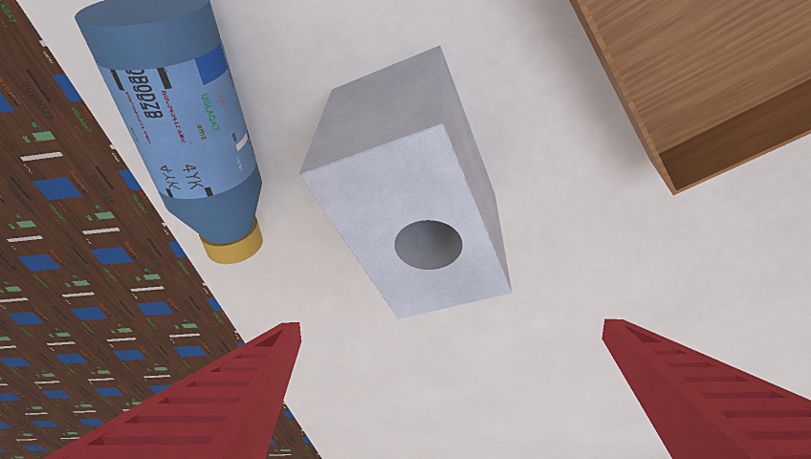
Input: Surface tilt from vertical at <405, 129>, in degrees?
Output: 0 degrees
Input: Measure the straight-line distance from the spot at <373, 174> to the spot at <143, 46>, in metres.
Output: 0.091 meters
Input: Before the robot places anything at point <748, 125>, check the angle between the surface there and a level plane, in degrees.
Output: 90 degrees
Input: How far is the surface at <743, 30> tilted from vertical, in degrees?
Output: 90 degrees
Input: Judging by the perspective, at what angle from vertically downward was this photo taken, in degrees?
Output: 41 degrees
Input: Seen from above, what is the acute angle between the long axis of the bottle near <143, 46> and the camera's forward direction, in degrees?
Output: 5 degrees
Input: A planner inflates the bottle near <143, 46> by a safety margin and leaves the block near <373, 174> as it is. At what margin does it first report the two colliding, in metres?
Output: 0.037 meters
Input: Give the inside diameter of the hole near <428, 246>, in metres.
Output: 0.027 meters
